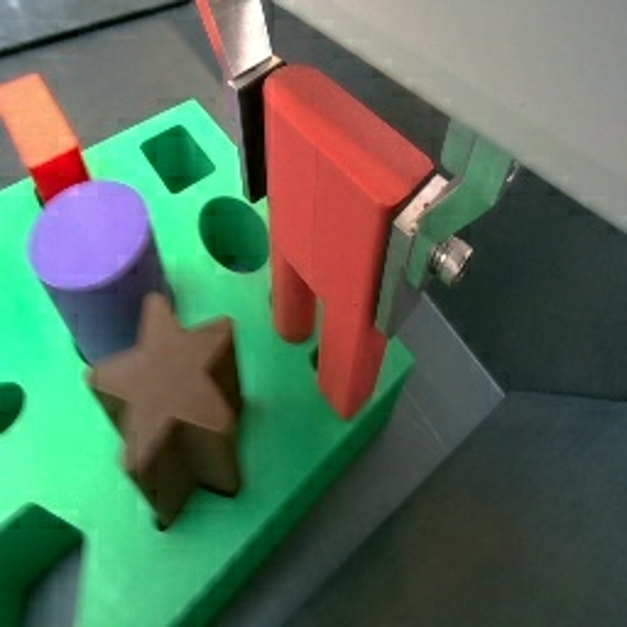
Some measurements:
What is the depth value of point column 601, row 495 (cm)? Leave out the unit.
15.9

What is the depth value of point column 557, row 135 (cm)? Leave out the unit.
6.3

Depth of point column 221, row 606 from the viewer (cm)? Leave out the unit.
18.1

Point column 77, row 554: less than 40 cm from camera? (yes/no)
Yes.

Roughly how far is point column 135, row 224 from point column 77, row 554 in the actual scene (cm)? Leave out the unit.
13.5

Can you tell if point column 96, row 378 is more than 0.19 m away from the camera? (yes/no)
No.

